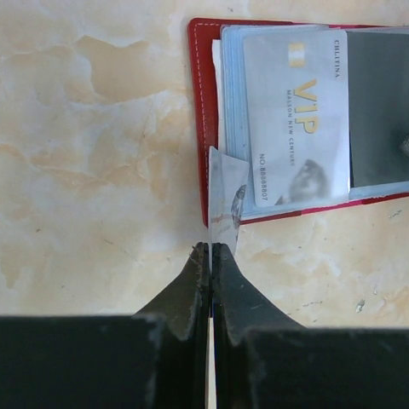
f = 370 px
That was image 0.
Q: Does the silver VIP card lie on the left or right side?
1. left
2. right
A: 2
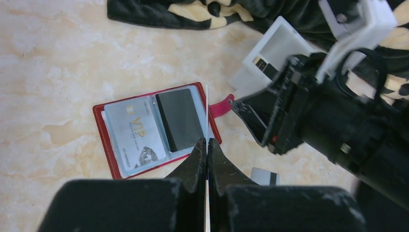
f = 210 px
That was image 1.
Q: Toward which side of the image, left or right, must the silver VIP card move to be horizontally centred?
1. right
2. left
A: 1
